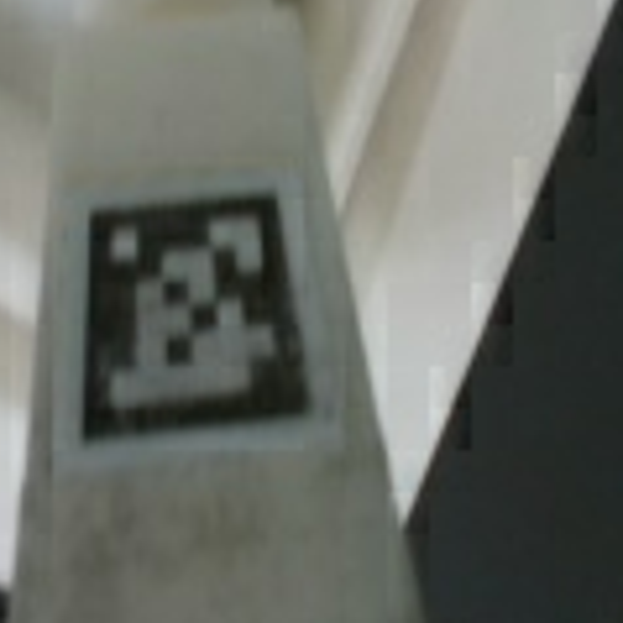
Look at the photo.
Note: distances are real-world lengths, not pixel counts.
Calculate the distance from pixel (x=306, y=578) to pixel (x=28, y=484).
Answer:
about 2.3 cm
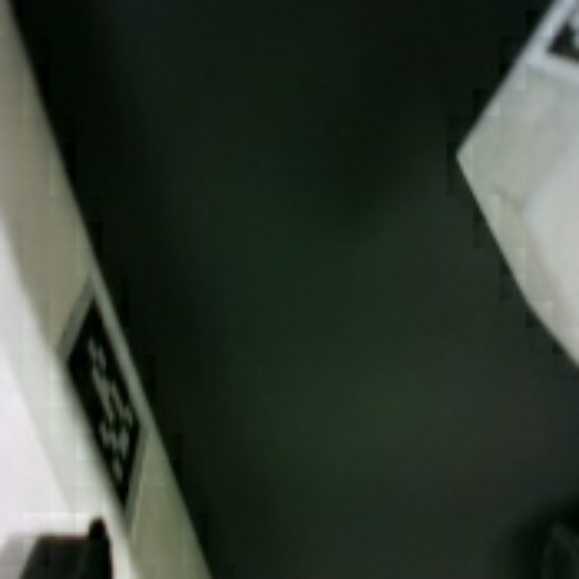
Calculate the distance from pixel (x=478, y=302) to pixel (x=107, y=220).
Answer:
about 8.9 cm
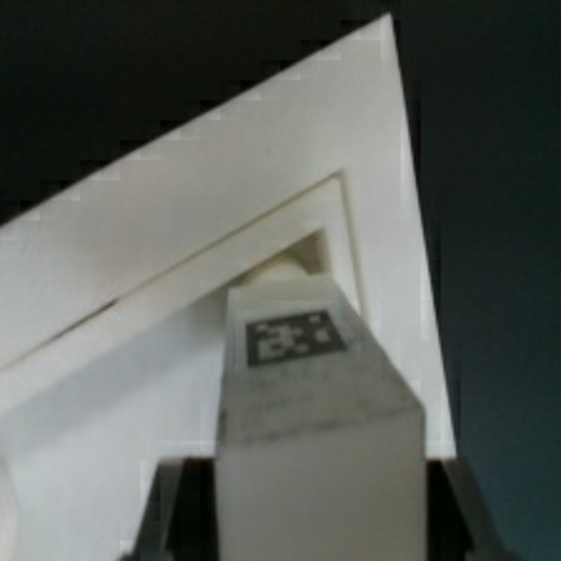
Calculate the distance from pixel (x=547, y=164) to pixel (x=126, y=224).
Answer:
about 15.6 cm
